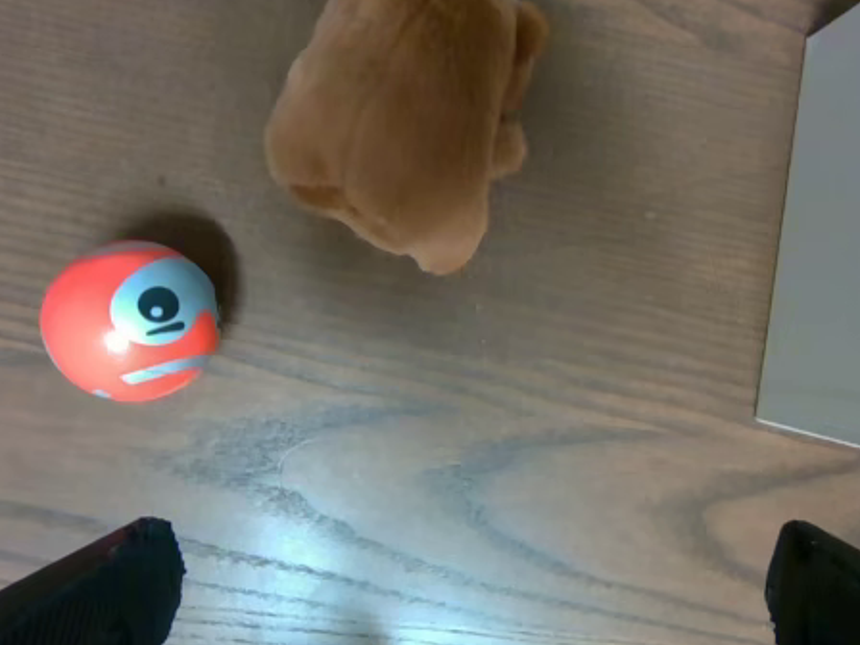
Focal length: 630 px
A horizontal line sweeps down the photo from the top edge. Which of the red ball or the plush does it touch first?
the plush
After img = np.fliplr(img), which side of the plush is the red ball on, left or right?
right
After a horizontal mirror of the image, is the red ball found to the right or left of the plush?
right
